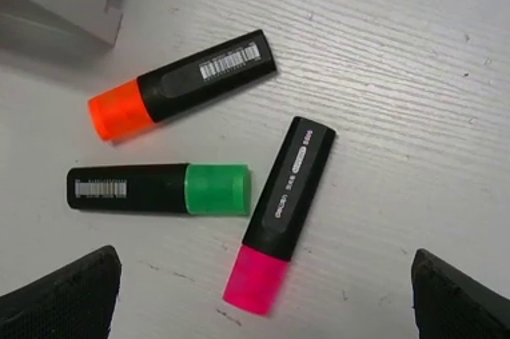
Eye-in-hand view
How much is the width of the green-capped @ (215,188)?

3.5 centimeters

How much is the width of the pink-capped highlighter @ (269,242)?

2.6 centimeters

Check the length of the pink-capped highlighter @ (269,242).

10.5 centimeters

